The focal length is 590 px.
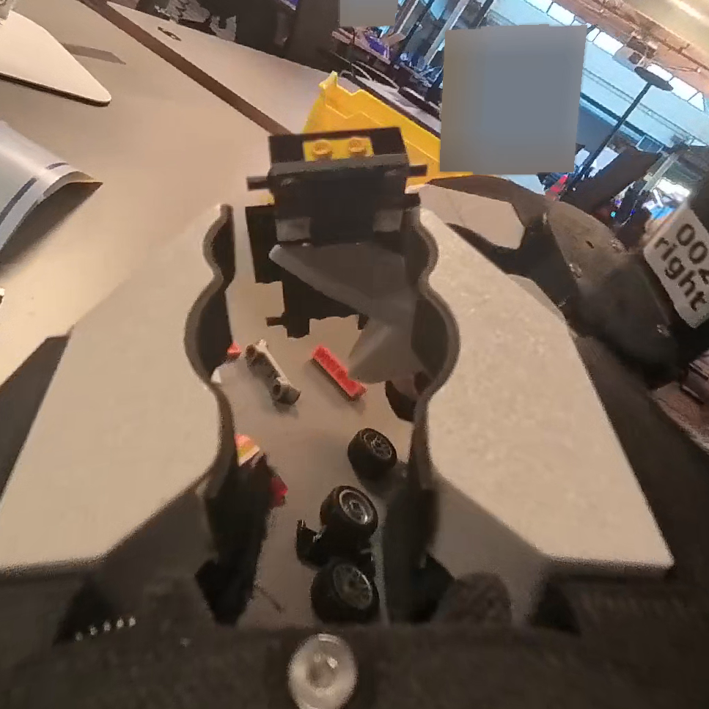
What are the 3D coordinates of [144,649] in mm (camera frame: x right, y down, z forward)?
(-18, 25, 55)

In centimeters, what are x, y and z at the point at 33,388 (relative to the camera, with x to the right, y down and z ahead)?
(-4.6, 0.4, 8.3)

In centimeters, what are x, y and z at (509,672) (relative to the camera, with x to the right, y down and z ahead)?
(1.3, 2.6, 5.6)

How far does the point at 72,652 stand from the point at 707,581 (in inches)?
2.45

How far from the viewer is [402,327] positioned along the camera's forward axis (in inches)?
6.91

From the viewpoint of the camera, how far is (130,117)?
0.439 metres

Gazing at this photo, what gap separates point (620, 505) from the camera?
7.3 centimetres

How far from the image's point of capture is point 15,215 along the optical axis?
226 millimetres

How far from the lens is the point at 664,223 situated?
232 millimetres

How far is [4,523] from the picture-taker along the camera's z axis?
0.222 ft

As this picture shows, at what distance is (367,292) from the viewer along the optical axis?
0.166 m

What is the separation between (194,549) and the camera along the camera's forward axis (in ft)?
0.241

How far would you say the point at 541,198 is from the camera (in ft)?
0.789
